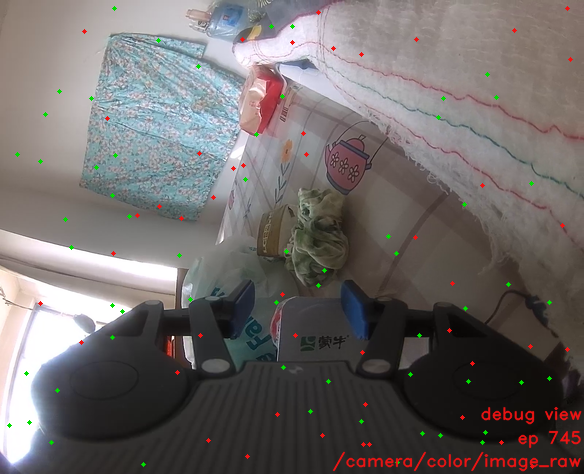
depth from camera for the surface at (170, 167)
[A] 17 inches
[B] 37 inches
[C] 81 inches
C

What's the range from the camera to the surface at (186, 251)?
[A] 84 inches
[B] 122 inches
A

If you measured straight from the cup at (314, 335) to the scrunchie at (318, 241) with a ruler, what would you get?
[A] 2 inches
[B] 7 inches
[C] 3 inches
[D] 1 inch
C

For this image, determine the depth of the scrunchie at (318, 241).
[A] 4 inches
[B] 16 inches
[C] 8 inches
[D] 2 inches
C

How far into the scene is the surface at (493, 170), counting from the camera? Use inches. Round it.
3 inches

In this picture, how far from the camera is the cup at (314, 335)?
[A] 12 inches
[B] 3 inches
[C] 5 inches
C

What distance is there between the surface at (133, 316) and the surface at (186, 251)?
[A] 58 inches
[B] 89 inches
B

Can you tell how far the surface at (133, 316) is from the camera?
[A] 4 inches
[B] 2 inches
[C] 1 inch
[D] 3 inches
D

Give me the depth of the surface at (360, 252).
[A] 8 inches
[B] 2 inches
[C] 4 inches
A

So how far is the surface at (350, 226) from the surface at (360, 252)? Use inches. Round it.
1 inch

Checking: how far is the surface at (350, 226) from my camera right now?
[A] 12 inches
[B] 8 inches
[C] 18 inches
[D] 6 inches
B

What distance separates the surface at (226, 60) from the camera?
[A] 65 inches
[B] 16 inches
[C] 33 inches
A

